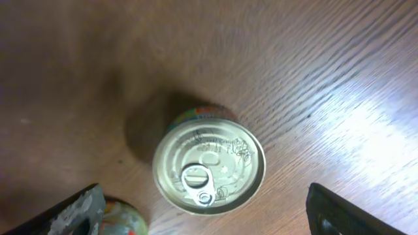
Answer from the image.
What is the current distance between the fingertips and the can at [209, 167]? 4.7 centimeters
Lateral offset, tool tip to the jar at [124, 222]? left 6.9 centimeters
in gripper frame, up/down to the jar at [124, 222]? down 8.1 centimeters
